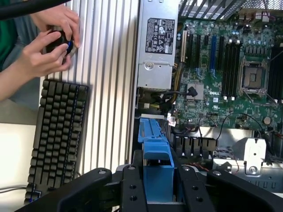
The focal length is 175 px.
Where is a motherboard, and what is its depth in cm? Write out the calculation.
Pixel: (230, 88)
Edge pixels: (228, 114), (231, 20)
Size in the image = √((231 - 228)² + (114 - 20)²) = 94 px
True size ≈ 25.6 cm
Distance from the camera = focal length × true size / size in the image = 175 × 25.6 / 94 = 47.7 cm
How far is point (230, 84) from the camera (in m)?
0.469
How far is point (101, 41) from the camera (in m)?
0.491
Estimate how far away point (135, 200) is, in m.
0.078
